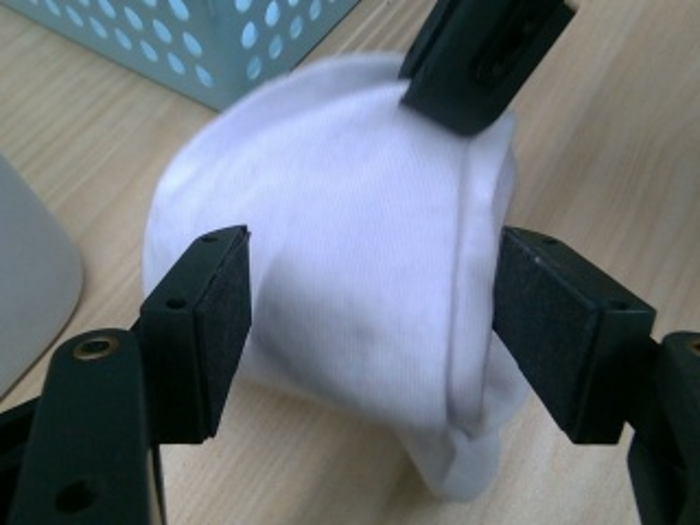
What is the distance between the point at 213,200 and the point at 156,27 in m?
0.117

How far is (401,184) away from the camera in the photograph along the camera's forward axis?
0.342 feet

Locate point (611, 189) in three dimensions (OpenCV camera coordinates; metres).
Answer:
(0.107, -0.030, 0.195)

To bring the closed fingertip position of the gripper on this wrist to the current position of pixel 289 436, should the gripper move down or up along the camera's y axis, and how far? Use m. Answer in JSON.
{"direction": "down", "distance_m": 0.053}

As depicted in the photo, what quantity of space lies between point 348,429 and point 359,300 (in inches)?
2.52

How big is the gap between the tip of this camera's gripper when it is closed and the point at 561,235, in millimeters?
105

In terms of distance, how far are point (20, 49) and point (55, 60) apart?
0.021 m

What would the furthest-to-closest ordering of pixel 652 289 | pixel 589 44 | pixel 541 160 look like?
pixel 589 44 → pixel 541 160 → pixel 652 289

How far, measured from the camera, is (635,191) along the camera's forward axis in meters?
0.195

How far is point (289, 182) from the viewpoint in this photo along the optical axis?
0.105 m

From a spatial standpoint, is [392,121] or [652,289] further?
[652,289]

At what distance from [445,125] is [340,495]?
10.9 cm

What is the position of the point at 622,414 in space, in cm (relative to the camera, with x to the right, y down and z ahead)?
(4.3, 2.4, 7.5)

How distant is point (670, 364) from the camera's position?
0.067 meters

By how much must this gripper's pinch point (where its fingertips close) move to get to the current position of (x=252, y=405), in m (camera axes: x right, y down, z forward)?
(-0.039, 0.045, 0.042)

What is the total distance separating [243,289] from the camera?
0.091 meters

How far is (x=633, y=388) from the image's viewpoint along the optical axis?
7.3 cm

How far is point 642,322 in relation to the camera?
0.230 feet

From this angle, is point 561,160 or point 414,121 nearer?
point 414,121

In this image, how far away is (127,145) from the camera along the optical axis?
0.669 feet

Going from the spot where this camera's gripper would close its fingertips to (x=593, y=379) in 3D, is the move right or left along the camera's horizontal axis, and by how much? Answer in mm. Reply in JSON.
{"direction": "right", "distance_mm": 30}

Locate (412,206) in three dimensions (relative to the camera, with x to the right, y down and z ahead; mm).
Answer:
(13, -12, 103)

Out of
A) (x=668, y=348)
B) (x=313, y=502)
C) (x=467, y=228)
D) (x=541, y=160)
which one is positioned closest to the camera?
(x=668, y=348)

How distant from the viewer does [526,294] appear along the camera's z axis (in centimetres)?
8.9

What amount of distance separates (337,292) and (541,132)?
149mm

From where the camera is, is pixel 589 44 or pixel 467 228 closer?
pixel 467 228

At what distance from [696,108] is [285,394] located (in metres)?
0.220
